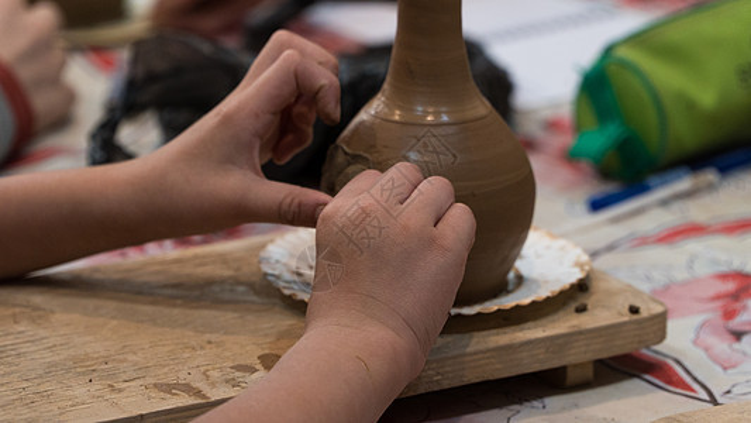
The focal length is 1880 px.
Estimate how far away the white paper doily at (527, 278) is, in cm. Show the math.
Opposite edges: (260, 270), (591, 270)
Physical size ≈ 17.1 cm
Size in the image = 591 − 260 = 331 px
Depth = focal length × physical size ÷ size in the image = 1880 × 17.1 ÷ 331 = 97.1 cm
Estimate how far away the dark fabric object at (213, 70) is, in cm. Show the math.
Opposite edges: (104, 107), (510, 115)
Physical size ≈ 27.9 cm
Size in the image = √((510 − 104)² + (115 − 107)²) = 406 px
Depth = focal length × physical size ÷ size in the image = 1880 × 27.9 ÷ 406 = 129.2 cm
